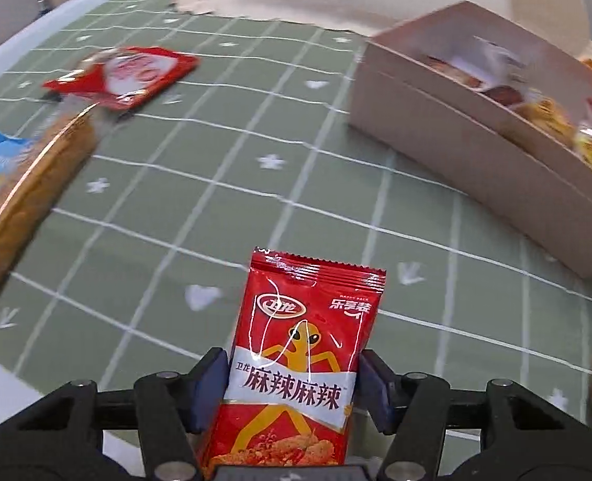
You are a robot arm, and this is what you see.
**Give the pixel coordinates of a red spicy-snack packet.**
(304, 361)

